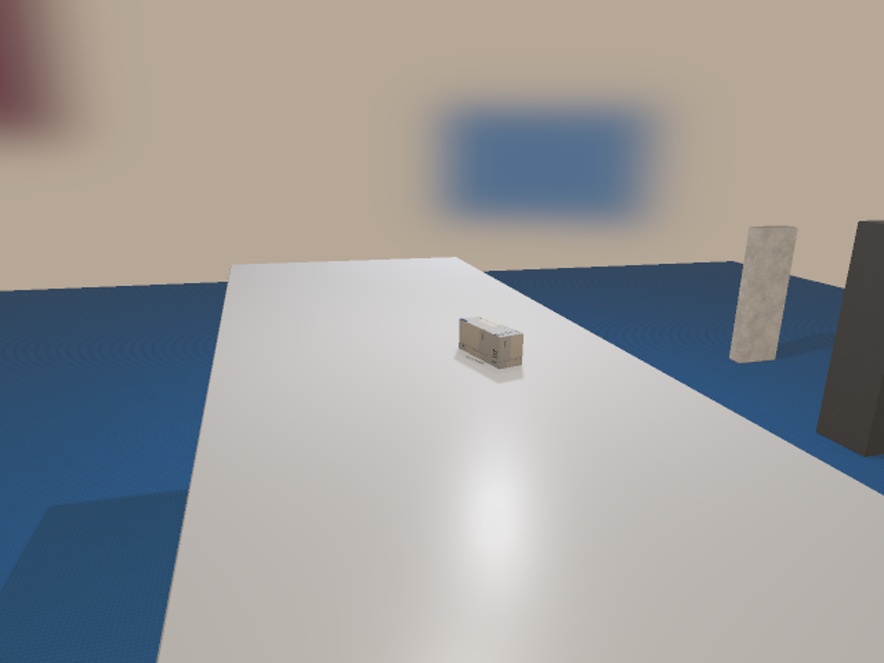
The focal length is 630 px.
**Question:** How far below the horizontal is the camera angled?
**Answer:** 16°.

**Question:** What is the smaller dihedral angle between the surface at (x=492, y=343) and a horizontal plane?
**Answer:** 89°.

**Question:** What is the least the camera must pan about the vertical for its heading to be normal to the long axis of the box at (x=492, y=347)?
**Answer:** 60°.

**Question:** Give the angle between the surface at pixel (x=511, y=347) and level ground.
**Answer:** 90°.

